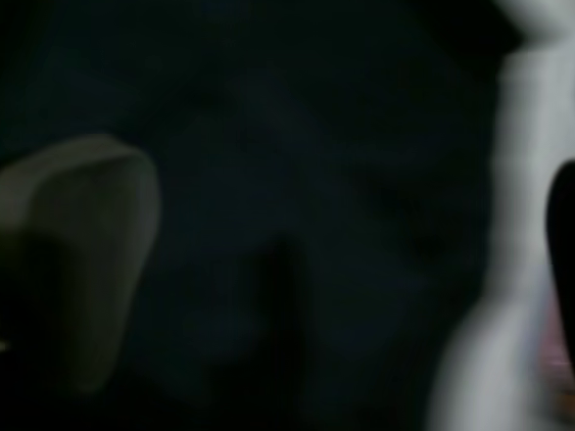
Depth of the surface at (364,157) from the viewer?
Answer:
I'd say 0.246 m.
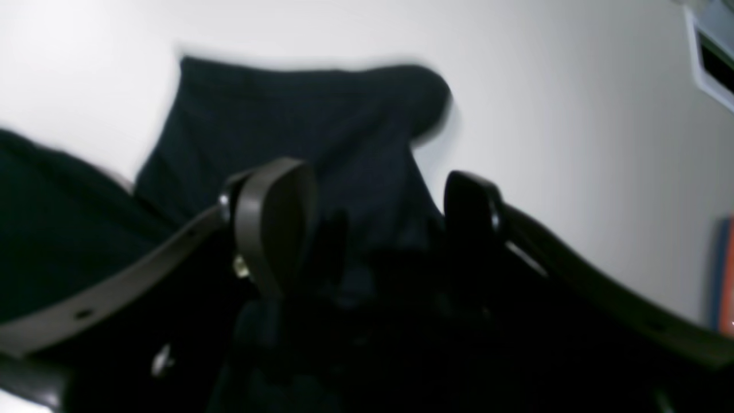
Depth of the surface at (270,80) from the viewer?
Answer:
I'd say 0.201 m.
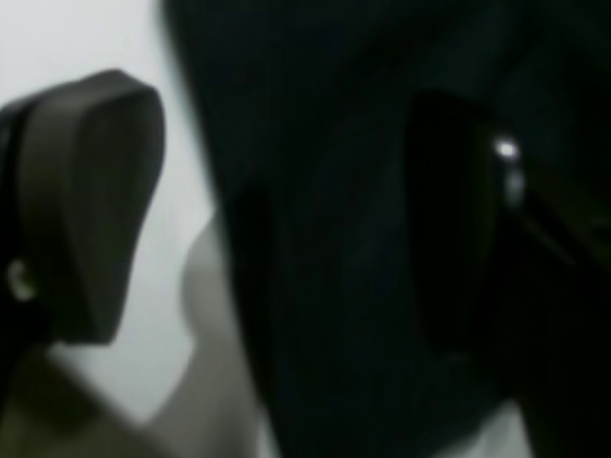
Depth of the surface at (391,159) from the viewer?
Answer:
I'd say 0.184 m.
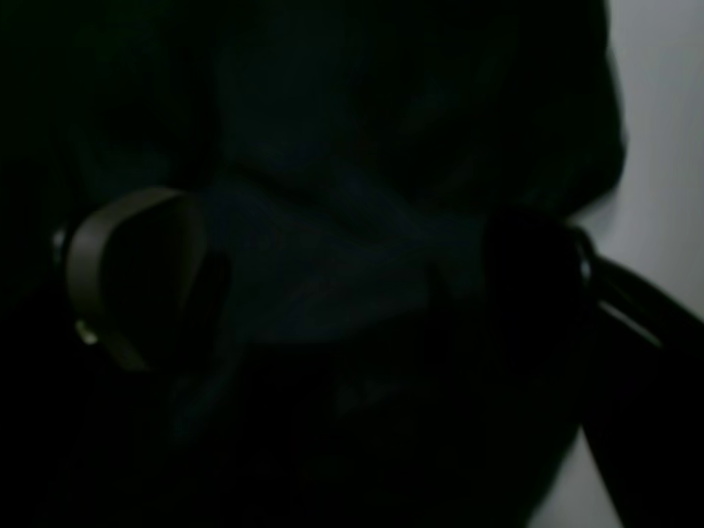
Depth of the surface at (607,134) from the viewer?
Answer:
I'd say 0.233 m.
